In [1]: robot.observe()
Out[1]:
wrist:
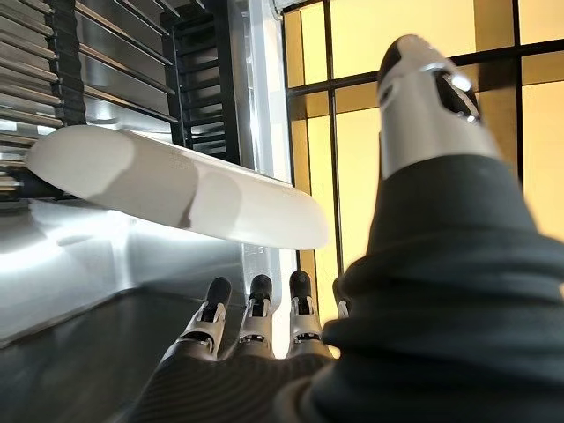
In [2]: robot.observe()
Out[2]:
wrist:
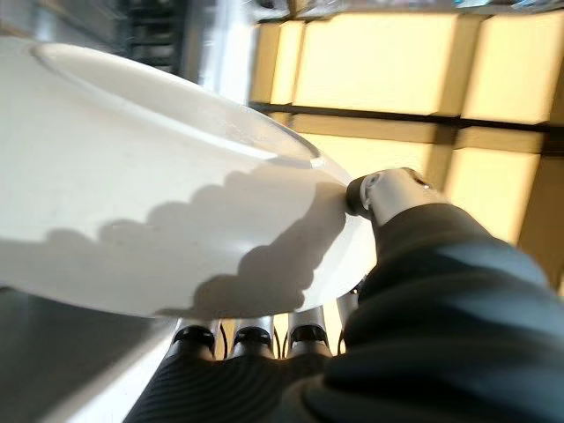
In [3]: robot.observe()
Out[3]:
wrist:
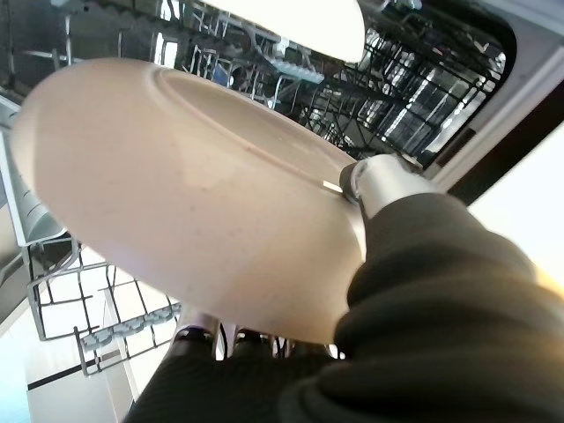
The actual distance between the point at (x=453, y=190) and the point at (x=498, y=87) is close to 8.5 cm.
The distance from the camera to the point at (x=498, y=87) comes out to 21.2 cm.
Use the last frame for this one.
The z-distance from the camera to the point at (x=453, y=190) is 23.7 cm.
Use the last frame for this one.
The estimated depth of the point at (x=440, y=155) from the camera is 24.6 cm.
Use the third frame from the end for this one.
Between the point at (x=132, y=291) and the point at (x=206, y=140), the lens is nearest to the point at (x=206, y=140).
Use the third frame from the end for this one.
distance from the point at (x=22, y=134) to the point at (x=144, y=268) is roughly 25.5 cm
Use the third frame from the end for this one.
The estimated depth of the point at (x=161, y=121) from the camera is 28.7 cm.
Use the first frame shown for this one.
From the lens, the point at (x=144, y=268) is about 38.0 cm away.
